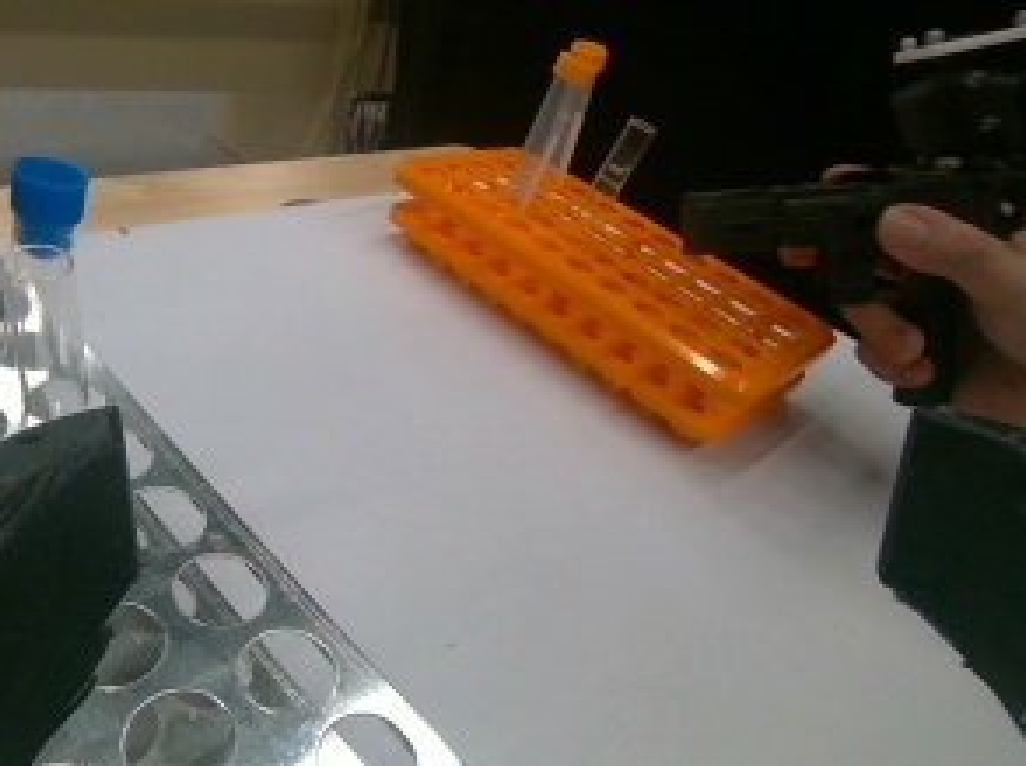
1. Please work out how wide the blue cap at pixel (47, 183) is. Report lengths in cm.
1.5 centimeters
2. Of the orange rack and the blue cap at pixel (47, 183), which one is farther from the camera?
the orange rack
